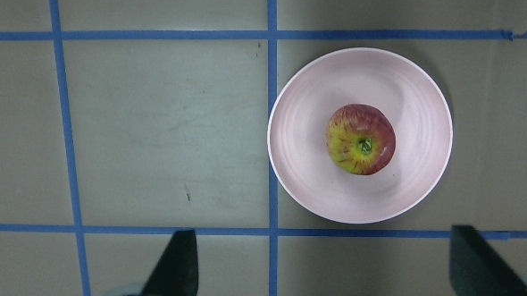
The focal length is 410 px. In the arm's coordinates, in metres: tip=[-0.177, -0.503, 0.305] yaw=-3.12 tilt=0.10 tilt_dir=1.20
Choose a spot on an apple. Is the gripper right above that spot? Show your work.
Apple: at (360, 135)
Where the gripper would land: (310, 87)
Error right in the image ≈ 0.047 m
Error up in the image ≈ -0.035 m
Image right, in the arm's axes = (cos(yaw), sin(yaw)) = (cos(-3.12), sin(-3.12)) = (-1.000, -0.022)
Image up, in the arm's axes = (-sin(yaw), cos(yaw)) = (0.022, -1.000)
Move = error right × image right + error up × image up = 0.047 × (-1.000, -0.022) + (-0.035) × (0.022, -1.000) = (-0.048, 0.034) m
New position = tip + move = (-0.177, -0.503) + (-0.048, 0.034) = (-0.225, -0.469) m
Length of the move = √((-0.048)² + 0.034²) = 0.059 m
Lined up (within 0.02 m)? 0.059 ≥ 0.02, so no
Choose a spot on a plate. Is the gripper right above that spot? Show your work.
Plate: at (376, 77)
Where the gripper would land: (310, 87)
Error right in the image ≈ 0.072 m
Error up in the image ≈ 0.010 m
Image right, in the arm's axes = (cos(yaw), sin(yaw)) = (cos(-3.12), sin(-3.12)) = (-1.000, -0.022)
Image up, in the arm's axes = (-sin(yaw), cos(yaw)) = (0.022, -1.000)
Move = error right × image right + error up × image up = 0.072 × (-1.000, -0.022) + 0.010 × (0.022, -1.000) = (-0.072, -0.012) m
New position = tip + move = (-0.177, -0.503) + (-0.072, -0.012) = (-0.249, -0.515) m
Length of the move = √((-0.072)² + (-0.012)²) = 0.073 m
Lined up (within 0.02 m)? 0.073 ≥ 0.02, so no
